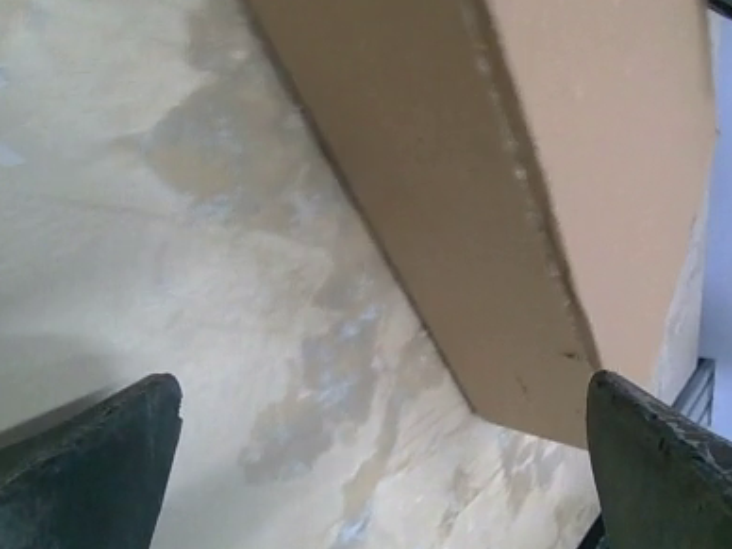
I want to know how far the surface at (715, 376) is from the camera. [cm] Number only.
75.0
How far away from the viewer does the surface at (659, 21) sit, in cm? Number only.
24.4
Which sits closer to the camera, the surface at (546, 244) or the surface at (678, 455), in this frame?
surface at (678, 455)
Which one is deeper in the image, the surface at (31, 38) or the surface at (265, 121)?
surface at (265, 121)
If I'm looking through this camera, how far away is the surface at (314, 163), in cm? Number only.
20.2
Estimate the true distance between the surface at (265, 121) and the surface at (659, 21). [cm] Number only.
14.7
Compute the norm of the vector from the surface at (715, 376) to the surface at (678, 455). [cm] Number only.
73.6
